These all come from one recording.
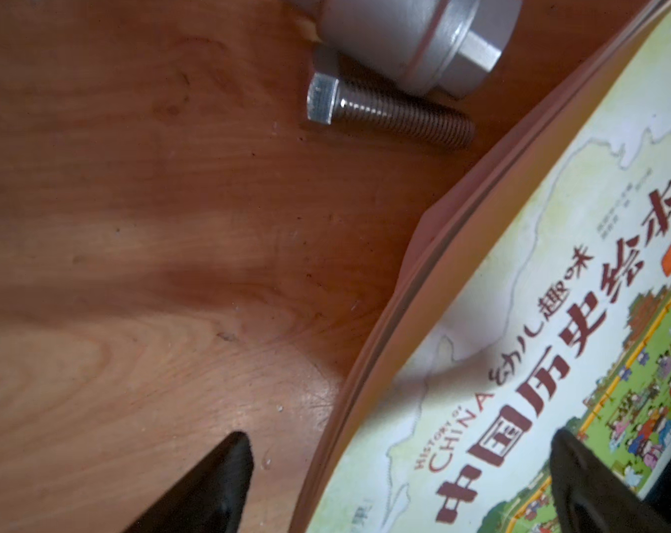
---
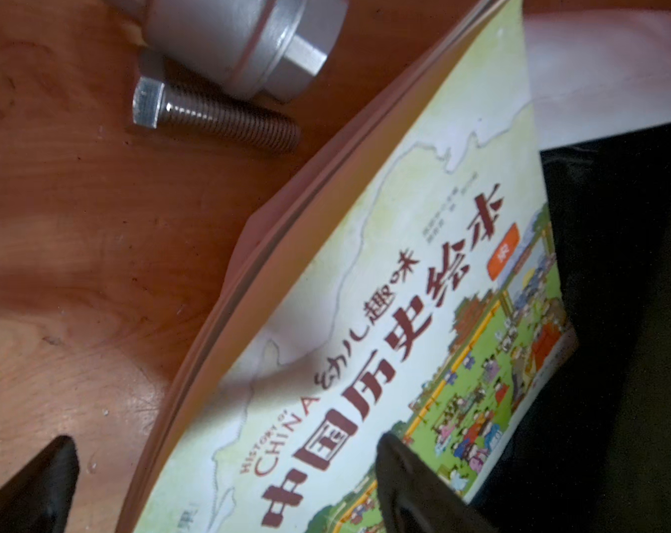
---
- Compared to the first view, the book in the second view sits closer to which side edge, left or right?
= left
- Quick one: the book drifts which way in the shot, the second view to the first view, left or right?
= right
